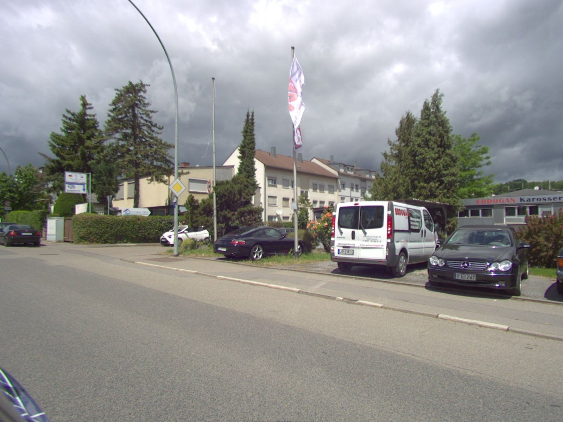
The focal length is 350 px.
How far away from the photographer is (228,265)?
12.1m

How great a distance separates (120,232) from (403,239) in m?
20.6

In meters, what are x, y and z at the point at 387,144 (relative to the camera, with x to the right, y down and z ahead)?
(9.41, -5.76, 30.79)

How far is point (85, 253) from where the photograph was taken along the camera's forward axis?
18.2m

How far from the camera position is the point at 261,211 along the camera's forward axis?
18.0 metres

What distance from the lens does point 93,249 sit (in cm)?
2091

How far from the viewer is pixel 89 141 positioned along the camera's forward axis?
3179 cm

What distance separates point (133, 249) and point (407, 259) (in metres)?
16.7

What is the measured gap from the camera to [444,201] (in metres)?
26.5

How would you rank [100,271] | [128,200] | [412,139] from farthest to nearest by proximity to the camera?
[128,200] > [412,139] > [100,271]

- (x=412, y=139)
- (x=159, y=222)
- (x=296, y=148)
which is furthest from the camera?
(x=412, y=139)

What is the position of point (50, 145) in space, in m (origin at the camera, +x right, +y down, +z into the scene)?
(-18.90, -5.19, 29.12)

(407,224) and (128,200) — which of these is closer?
(407,224)

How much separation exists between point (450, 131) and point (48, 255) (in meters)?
28.5

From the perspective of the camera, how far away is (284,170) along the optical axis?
50783mm

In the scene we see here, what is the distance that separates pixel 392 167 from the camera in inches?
1209

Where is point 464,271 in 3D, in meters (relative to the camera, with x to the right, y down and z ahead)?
(3.62, 1.16, 6.88)

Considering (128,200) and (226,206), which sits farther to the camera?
(128,200)

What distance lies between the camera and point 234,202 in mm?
16866

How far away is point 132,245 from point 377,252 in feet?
64.8

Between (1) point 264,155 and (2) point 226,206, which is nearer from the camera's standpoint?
(2) point 226,206

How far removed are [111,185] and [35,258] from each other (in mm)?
11710

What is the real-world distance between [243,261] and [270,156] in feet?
139
